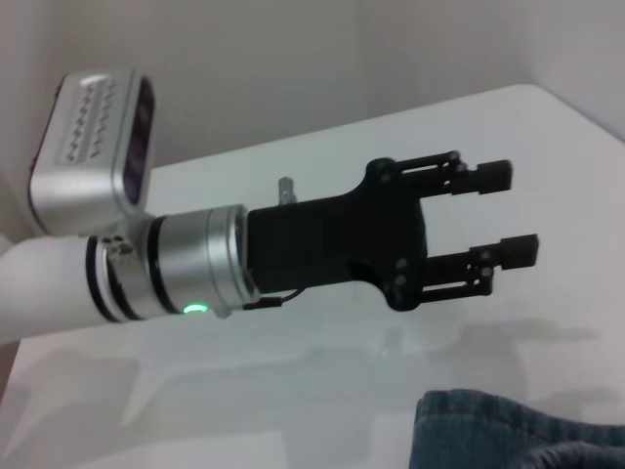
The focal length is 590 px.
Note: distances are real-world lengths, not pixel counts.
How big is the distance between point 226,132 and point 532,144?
510 millimetres

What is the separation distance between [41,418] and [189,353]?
11.2 centimetres

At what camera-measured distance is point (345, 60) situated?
0.866 m

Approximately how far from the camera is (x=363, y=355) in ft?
1.408

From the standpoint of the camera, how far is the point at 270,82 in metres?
0.899

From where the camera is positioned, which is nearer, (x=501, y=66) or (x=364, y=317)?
(x=364, y=317)

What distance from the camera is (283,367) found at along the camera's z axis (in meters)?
0.432

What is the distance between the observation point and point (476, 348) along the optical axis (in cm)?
41.8

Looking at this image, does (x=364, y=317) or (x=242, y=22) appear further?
(x=242, y=22)

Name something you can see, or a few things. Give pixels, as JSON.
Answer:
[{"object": "shorts", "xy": [509, 435]}]

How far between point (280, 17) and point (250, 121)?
0.580ft

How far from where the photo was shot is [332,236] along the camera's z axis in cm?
30.4

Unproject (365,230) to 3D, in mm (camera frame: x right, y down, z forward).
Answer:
(24, -3, 303)

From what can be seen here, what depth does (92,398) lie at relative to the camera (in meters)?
0.437

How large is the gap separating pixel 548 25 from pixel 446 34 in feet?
0.561

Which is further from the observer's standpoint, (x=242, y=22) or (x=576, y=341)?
(x=242, y=22)

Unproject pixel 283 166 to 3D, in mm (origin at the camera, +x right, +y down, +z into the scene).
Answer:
(-41, -80, 680)

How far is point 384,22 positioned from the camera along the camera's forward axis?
82.3 cm
